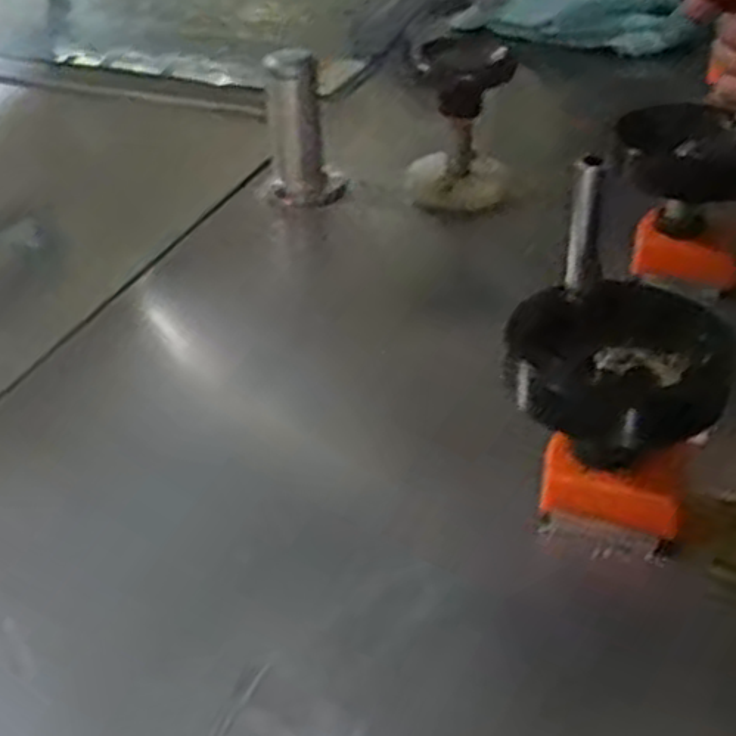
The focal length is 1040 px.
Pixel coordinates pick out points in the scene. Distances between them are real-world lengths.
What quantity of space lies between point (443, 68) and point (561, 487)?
1.282ft

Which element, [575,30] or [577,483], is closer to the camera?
[577,483]

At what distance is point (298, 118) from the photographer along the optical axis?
794 millimetres

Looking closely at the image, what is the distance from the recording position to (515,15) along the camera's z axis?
1181 mm

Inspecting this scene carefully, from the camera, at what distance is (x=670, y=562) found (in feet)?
1.57

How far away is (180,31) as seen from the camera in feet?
4.92

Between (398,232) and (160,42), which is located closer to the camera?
(398,232)

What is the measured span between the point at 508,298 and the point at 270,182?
213 millimetres

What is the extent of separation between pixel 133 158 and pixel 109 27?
0.41 m

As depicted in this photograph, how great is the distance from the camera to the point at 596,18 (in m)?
1.16

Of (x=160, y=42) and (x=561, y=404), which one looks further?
(x=160, y=42)

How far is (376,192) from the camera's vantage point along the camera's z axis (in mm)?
817

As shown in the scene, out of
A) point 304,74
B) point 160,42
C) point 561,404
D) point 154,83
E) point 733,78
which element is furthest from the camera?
point 160,42

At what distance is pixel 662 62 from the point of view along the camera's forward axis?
3.714 ft

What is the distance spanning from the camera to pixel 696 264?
668 mm

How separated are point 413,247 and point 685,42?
0.49 meters

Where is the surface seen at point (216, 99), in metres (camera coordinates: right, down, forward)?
(-0.153, -0.270, 1.043)

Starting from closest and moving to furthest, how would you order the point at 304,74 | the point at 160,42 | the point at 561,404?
the point at 561,404 < the point at 304,74 < the point at 160,42

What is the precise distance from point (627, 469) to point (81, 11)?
4.564 feet

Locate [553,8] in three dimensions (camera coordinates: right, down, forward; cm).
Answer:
(20.8, -40.3, 115.9)

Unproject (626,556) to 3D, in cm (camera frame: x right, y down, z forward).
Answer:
(12.1, 8.8, 48.6)

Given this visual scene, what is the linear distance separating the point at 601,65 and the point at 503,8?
0.464ft

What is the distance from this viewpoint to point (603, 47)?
1152 millimetres
